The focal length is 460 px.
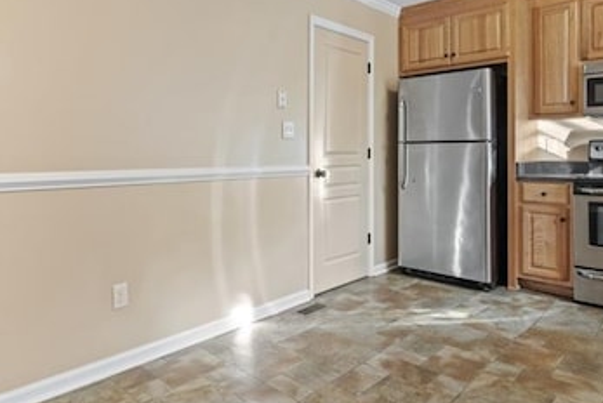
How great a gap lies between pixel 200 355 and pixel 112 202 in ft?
3.10

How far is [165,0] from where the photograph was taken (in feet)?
7.56

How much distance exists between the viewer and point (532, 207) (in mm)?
3736

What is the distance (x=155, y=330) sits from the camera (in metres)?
2.44

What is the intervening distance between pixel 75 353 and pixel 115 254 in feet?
1.54

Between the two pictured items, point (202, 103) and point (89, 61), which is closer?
point (89, 61)

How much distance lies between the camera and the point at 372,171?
3991mm

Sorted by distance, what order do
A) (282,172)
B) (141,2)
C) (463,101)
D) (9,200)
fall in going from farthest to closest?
(463,101) > (282,172) > (141,2) > (9,200)

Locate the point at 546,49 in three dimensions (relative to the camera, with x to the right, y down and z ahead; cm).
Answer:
(186, -120, 369)

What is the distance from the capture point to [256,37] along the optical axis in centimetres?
285

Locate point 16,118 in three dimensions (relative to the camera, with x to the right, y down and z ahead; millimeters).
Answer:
(-1207, -350, 1805)

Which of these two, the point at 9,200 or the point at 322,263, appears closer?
the point at 9,200

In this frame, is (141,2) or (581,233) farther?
(581,233)

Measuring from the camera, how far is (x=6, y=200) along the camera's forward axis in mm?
1814

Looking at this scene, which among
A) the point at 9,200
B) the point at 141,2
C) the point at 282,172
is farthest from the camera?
the point at 282,172

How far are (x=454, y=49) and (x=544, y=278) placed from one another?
188cm

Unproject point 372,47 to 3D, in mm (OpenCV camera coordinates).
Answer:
(577, -1304, 3847)

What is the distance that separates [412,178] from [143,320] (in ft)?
8.19

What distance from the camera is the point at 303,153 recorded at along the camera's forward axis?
3278 millimetres

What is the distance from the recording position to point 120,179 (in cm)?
218

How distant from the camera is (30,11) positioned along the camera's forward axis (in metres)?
1.79

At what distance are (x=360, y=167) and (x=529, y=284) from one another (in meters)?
1.53

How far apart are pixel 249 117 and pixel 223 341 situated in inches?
52.1
